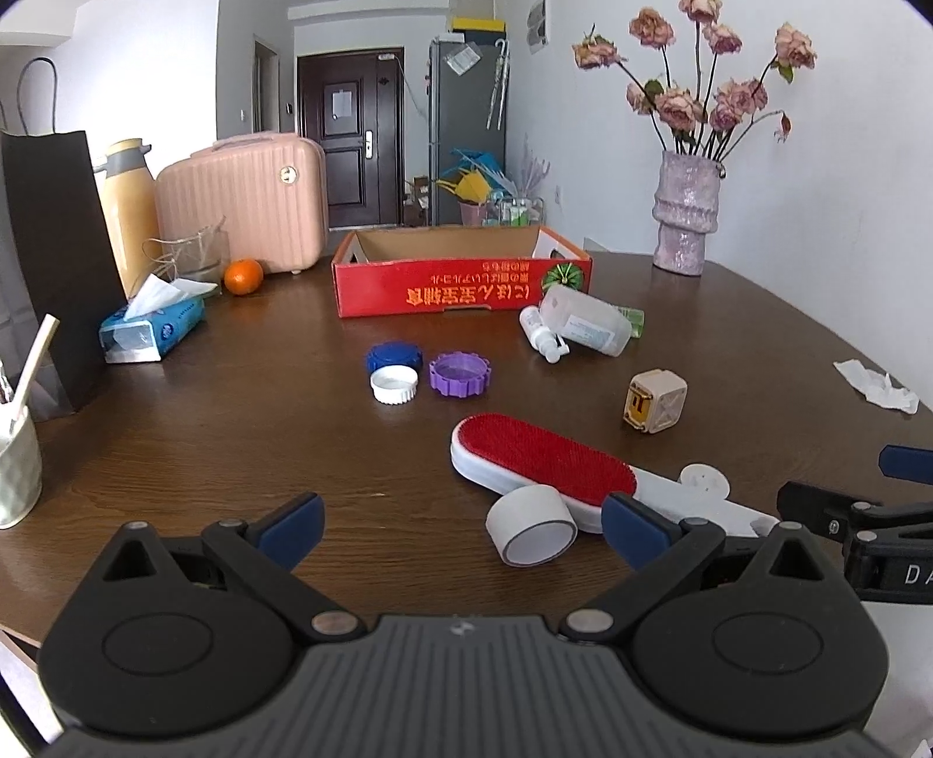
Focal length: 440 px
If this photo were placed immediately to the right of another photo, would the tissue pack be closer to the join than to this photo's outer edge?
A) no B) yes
B
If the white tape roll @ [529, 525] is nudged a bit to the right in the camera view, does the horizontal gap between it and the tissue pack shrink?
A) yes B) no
B
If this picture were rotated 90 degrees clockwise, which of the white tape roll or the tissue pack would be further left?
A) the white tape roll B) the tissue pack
A
